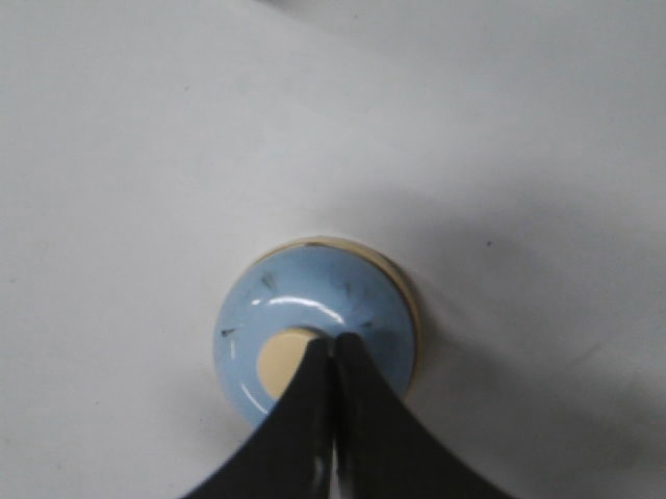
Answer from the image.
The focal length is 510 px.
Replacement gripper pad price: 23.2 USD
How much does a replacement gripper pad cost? 23.2 USD
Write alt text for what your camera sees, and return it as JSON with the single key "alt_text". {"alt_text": "A round, glossy light blue object with a tan circle on it, on a pale surface, with dark gripper fingers in front."}
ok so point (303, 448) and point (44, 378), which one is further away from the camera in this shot point (44, 378)
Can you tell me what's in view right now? I see a shiny, round light blue object with a tan circle on it and a tan rim, sitting on a whitish surface just beyond my dark gripper.
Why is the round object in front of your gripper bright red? It isn't red; the round object is light blue with tan parts.
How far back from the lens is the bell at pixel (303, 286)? 0.137 meters
